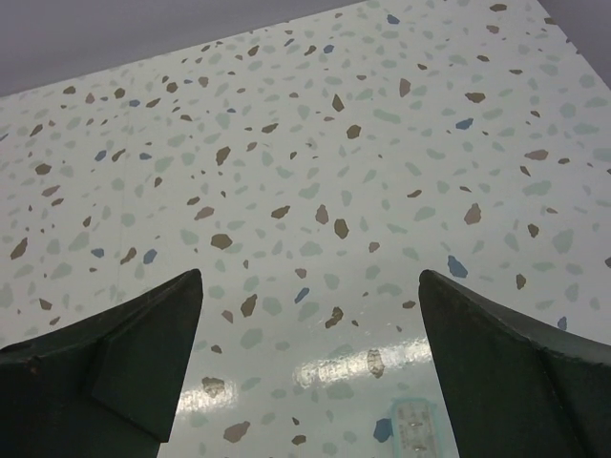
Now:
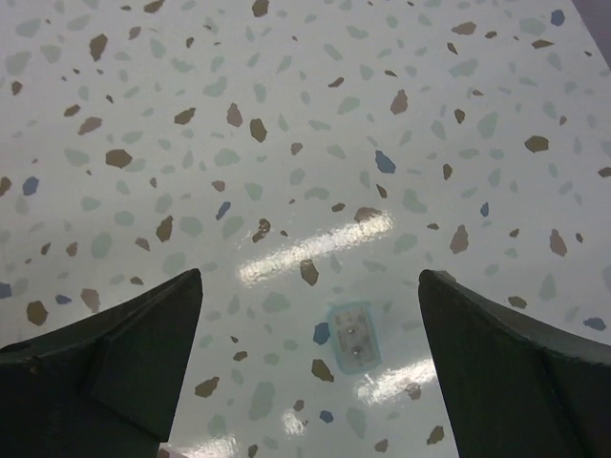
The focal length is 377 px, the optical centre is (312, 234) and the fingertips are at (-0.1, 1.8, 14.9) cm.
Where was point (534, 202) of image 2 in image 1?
out of view
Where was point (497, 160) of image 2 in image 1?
[575, 275]
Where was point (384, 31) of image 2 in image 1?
[460, 154]
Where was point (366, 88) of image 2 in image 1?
[441, 200]
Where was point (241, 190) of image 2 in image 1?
[320, 279]
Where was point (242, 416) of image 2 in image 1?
out of view
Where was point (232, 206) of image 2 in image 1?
[310, 292]
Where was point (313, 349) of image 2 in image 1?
[373, 446]
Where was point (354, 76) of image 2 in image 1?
[431, 190]
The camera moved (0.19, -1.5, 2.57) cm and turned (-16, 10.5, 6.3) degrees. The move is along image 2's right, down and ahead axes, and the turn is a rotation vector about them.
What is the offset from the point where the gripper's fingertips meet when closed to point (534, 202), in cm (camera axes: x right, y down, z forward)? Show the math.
In image 1: out of view, so can't triangulate
Depth by eye ≈ 28.9 cm
Right of the camera ≈ 17.2 cm
Down from the camera ≈ -2.5 cm
Offset = (right, down, depth) − fingertips = (17.2, -2.5, 28.9) − (-0.1, 1.8, 14.9) = (17.3, -4.3, 14.0) cm
Between the fingers? no
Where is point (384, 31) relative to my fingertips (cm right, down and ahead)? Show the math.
In image 1: (460, 154)
Lens distortion: small
Without the rotation = (460, 154) rotated by (16, -10.5, -6.3) degrees = (380, 28)
Shift in x = 380 − 384 = -4 px, too small to triangulate
Depth by eye ≈ 31.5 cm
Right of the camera = (x − centre x) × depth / focal length = (384 − 312) × 31.5 / 377 = 6.0 cm
Down from the camera = (y − centre y) × depth / focal length = (31 − 234) × 31.5 / 377 = -17.0 cm
Offset = (right, down, depth) − fingertips = (6.0, -17.0, 31.5) − (-0.1, 1.8, 14.9) = (6.1, -18.8, 16.6) cm
Between the fingers? no
